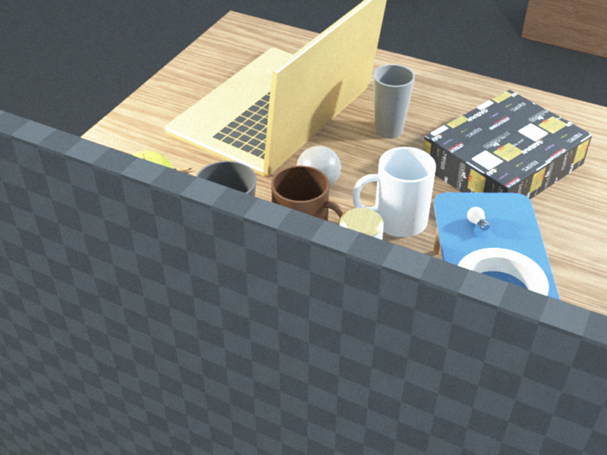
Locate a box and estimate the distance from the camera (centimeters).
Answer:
[507,148], 122.3 centimeters

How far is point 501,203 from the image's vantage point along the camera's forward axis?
3.545 feet

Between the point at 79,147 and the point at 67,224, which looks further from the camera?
the point at 67,224

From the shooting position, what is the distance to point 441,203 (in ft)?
3.54

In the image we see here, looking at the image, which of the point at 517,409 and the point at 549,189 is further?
the point at 549,189

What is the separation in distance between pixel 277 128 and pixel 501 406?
0.77 meters

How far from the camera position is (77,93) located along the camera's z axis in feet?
8.38

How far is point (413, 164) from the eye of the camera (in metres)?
1.17

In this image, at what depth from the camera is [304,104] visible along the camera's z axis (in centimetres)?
124.6

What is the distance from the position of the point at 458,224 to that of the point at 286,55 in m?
0.60

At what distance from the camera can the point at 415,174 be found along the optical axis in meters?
1.18

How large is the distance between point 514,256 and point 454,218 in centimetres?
11.2

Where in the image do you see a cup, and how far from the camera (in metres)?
(391,98), 1.277 metres

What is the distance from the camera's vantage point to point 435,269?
1.516 ft

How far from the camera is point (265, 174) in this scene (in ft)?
4.13

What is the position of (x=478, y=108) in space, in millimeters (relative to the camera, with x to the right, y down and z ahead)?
(279, -189, 1299)

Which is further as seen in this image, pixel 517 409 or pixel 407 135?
pixel 407 135

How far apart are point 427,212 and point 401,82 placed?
0.27 m

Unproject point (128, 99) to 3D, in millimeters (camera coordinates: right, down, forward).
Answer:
(-304, -222, 1417)
